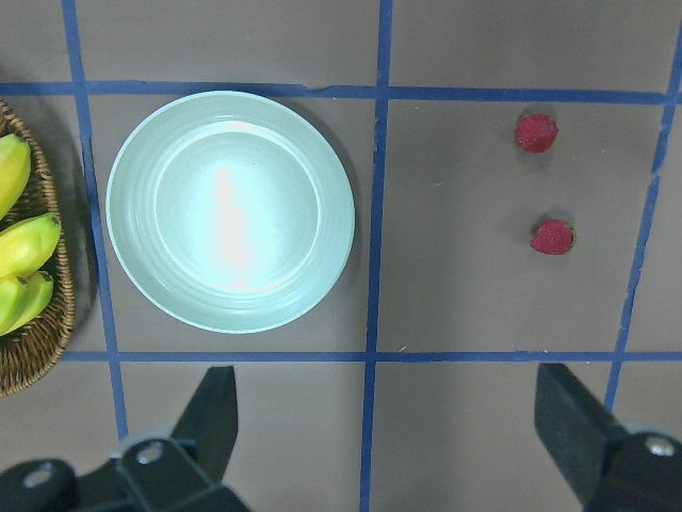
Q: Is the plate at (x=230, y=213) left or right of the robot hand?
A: left
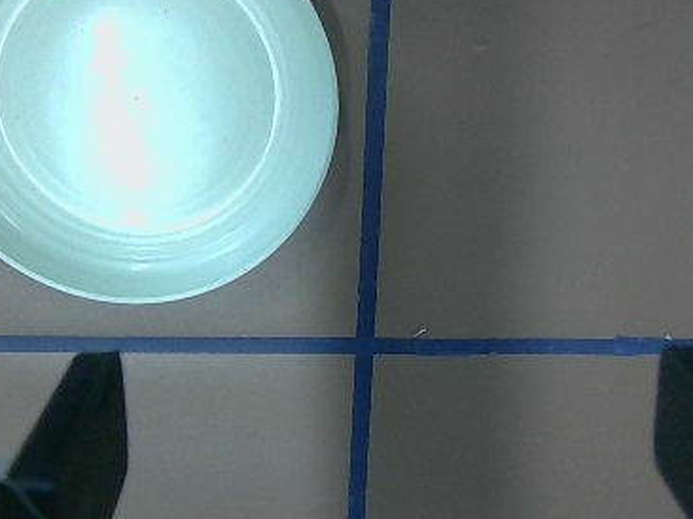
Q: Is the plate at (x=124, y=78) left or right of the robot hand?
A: left
